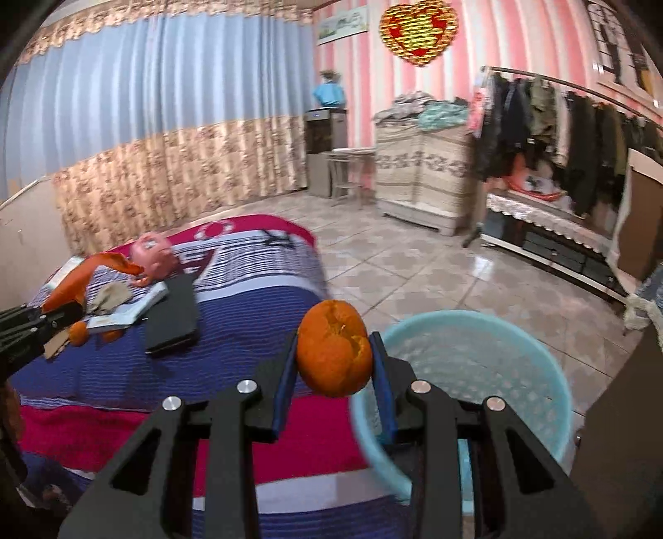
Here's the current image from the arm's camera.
Operator: quick q: the light blue basket at (468, 373) farther from cam than the spot at (469, 250)? Reply YES or NO.
Robot: NO
Operator: How much distance separates the camera from the spot at (220, 453)? Reply in plain English.
Robot: The distance from the camera to the spot at (220, 453) is 46 mm.
Operator: Say whether the torn orange peel at (335, 348) is located less than 39 mm from the camera that shot this. Reply YES or NO.
Robot: NO
